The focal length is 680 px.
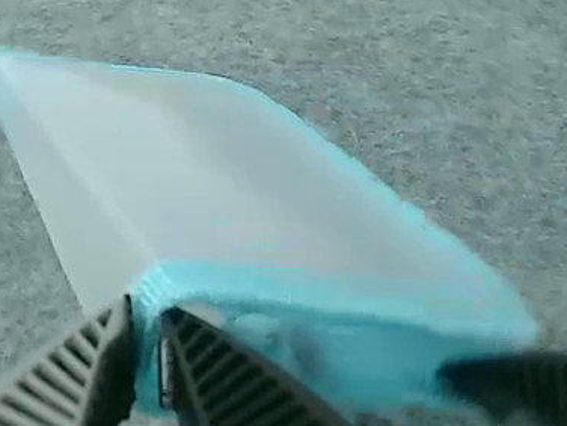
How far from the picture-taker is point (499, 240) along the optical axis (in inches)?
11.18

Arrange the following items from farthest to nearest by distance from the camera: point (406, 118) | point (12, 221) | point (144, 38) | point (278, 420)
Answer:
point (144, 38) → point (406, 118) → point (12, 221) → point (278, 420)

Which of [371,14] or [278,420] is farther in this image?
[371,14]

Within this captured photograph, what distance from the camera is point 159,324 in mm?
123

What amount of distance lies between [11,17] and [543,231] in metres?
0.30

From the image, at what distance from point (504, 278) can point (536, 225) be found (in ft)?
0.10

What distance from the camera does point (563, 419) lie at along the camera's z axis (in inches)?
5.69

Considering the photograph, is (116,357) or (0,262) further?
(0,262)

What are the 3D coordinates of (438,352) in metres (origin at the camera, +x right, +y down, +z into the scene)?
(0.034, 0.031, 0.157)

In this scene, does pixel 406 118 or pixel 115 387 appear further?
pixel 406 118

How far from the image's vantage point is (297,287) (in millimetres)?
143

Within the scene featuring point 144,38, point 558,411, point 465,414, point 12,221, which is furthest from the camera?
point 144,38

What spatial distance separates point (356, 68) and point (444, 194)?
91 mm

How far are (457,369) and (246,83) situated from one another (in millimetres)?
221

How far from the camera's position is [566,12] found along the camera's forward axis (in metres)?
0.39

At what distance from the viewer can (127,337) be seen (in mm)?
117

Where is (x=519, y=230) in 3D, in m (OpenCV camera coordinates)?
(0.094, 0.007, 0.288)

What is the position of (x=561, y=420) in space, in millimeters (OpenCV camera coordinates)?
(55, 41, 145)

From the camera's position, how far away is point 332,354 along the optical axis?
5.74 inches

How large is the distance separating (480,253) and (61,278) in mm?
167

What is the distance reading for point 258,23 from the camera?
381mm

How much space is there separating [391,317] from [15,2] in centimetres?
34.0

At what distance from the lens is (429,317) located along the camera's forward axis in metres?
0.15
